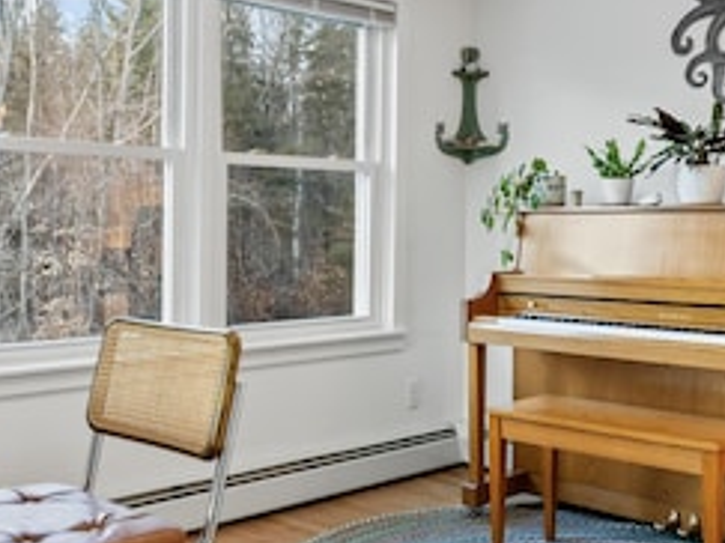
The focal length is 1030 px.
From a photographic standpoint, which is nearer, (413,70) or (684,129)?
(684,129)

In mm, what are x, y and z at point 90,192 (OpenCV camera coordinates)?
(-874, -256, 3291)

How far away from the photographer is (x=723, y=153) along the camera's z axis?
140 inches

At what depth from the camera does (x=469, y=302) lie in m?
3.67

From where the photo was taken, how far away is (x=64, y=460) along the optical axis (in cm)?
316

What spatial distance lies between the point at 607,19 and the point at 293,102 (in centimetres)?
125

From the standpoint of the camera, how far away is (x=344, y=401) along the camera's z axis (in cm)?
402

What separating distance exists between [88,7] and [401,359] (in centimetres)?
188

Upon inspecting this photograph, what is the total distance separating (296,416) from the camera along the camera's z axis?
3.84 m

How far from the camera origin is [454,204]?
445 cm

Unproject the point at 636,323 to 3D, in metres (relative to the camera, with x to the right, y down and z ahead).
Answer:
(0.90, 0.17, 3.38)

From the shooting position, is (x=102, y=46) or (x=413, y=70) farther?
(x=413, y=70)

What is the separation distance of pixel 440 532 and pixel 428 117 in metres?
1.72

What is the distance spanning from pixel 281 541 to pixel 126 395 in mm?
1209

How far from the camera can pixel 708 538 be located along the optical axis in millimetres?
2682

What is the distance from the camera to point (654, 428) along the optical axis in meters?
2.85

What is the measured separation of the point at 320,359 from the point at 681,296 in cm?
136

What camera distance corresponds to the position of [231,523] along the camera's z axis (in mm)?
3570

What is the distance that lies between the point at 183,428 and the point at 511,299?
5.89ft

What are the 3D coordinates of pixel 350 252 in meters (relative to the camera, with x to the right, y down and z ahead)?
(-0.05, -0.08, 4.16)
